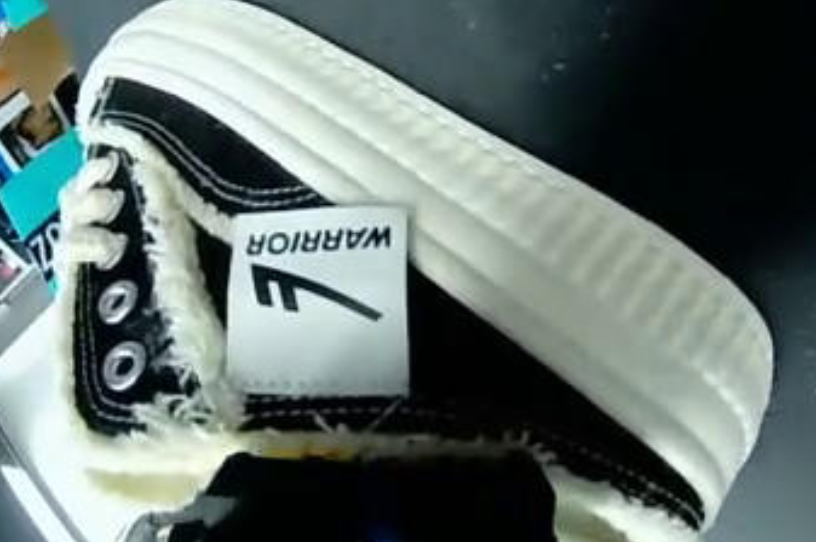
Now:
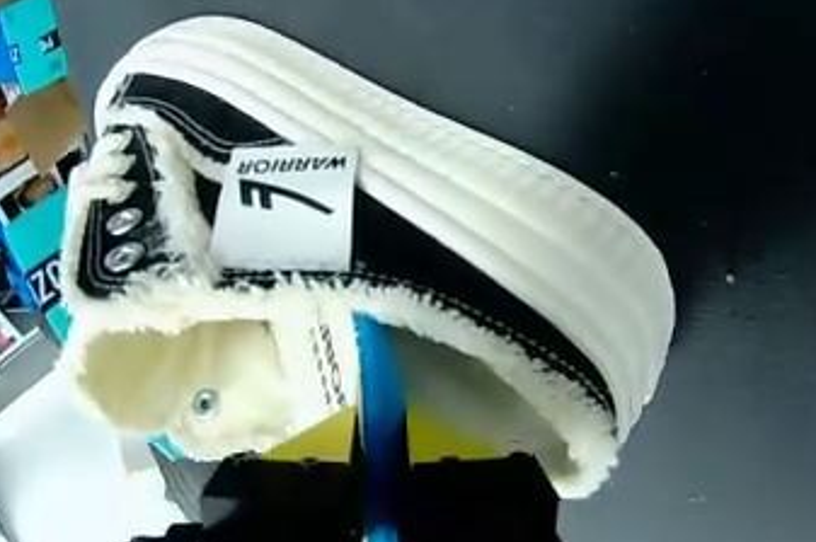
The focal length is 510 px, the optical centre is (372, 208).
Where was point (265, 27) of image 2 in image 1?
[268, 11]
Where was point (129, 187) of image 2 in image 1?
[119, 245]
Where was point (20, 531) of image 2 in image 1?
[38, 462]
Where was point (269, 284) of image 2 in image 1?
[309, 430]
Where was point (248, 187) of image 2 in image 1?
[263, 277]
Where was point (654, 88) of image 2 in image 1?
[803, 203]
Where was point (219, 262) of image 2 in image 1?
[240, 388]
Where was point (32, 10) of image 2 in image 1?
out of view
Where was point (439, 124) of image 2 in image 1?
[512, 183]
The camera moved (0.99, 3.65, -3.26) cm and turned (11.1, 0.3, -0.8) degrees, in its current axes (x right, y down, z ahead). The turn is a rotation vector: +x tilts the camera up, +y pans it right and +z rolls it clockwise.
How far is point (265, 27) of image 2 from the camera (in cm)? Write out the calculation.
Same point in image 1: (268, 11)
Lens distortion: too large to triangulate
Depth by eye ≈ 17.3 cm
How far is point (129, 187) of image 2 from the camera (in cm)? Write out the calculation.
Same point in image 1: (119, 245)
Lens distortion: too large to triangulate
Depth by eye ≈ 14.6 cm
